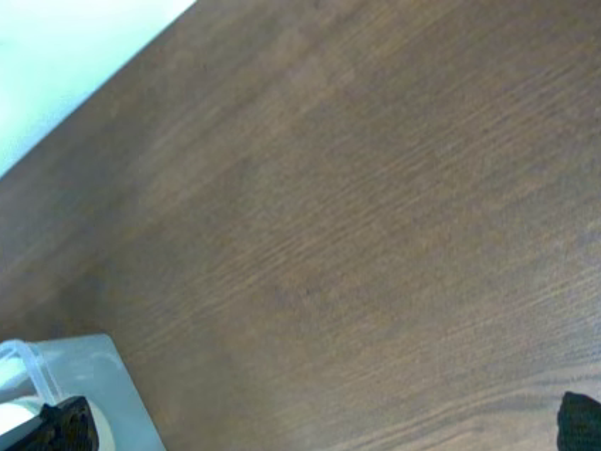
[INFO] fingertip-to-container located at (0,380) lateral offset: Left 29.2 centimeters.
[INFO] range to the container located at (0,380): 41.9 centimeters.
